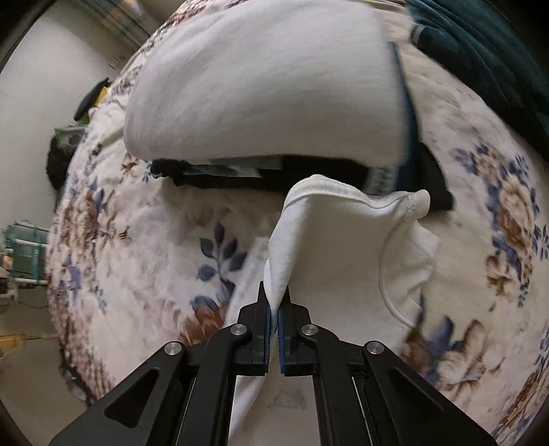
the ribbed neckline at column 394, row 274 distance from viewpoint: 7 inches.
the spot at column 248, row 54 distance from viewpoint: 4 inches.
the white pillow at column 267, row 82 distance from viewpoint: 4 inches.
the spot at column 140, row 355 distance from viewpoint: 10 inches.
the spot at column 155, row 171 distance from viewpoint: 10 inches.
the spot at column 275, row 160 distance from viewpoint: 7 inches.
